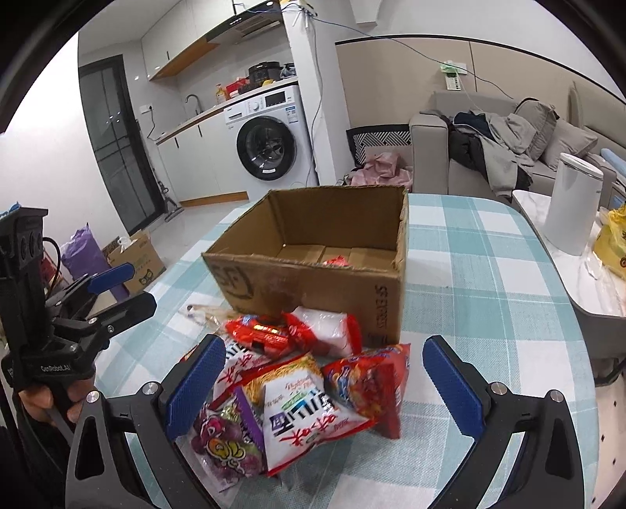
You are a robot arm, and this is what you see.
I want to know how far the spot at pixel 424,259 is from the camera. [centimetres] ~34.4 centimetres
How far is the spot at pixel 141,211 from the spot at pixel 438,442? [centimetres] ~344.4 centimetres
What distance separates the spot at pixel 252,365 from the camera? [centimetres] ~21.6 centimetres
